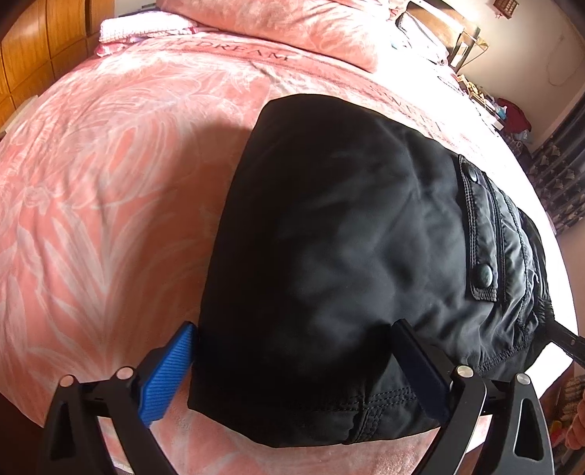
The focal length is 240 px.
1. I'd like the distance from the camera to pixel (388, 445). Use m.
0.12 m
2. how far between pixel (345, 231) and pixel (302, 287)
Use m.
0.03 m
3. What's the distance from my viewpoint to pixel (268, 206) in m?
0.12 m
4. Checking: how far is pixel (177, 319) from pixel (295, 378) in m?
0.09 m
5. How distant is pixel (417, 82) from pixel (268, 206) in m?
0.83 m
6. Compare pixel (177, 319) with pixel (345, 231): which one is closer to the camera?
pixel (345, 231)
7. depth from camera for pixel (295, 378)
Use m.
0.09 m
